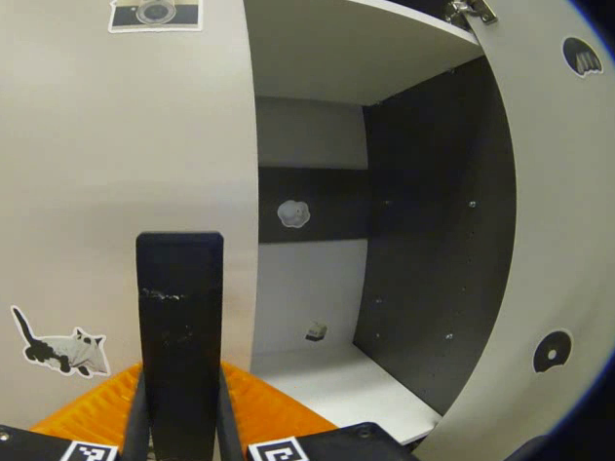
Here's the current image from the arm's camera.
Which one is farther, camera-wise: the surface at (339,336) or the surface at (221,212)?
A. the surface at (339,336)
B. the surface at (221,212)
A
how far away is the surface at (146,115) from the camera in this shot
A. 30 millimetres
B. 118 millimetres
C. 60 millimetres
B
Say how far the surface at (339,336) is from the surface at (369,26).
A. 868 millimetres
B. 525 millimetres
B
camera to the surface at (241,194) distance pls
A. 297 millimetres
B. 29 millimetres
C. 137 millimetres
D. 63 millimetres
C
The surface at (369,26) or the surface at (266,285): which one is nearer the camera?
A. the surface at (266,285)
B. the surface at (369,26)
B
What is the distance between the surface at (241,194) and the surface at (146,115), measured point to point?
A. 32 millimetres
B. 61 millimetres
C. 17 millimetres
B
